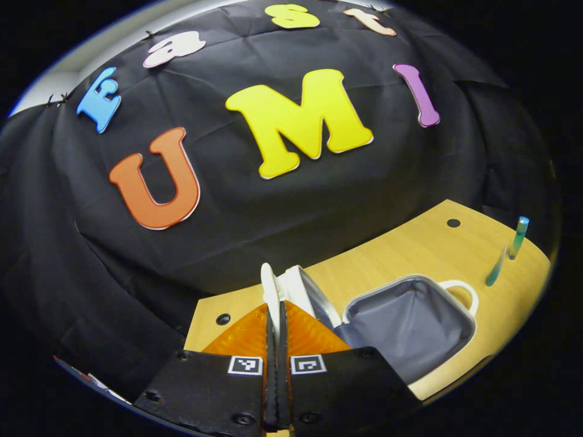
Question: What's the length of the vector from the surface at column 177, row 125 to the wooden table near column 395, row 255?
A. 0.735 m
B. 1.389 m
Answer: A

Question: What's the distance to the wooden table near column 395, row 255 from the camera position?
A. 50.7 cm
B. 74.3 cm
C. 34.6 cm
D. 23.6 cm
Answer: A

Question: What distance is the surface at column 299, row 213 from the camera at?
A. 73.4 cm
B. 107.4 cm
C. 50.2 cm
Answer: C

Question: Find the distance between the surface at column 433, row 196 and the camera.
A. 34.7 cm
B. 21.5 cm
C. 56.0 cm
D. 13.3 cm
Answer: C

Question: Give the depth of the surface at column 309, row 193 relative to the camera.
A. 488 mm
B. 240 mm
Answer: A

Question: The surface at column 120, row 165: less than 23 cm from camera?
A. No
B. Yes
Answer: A

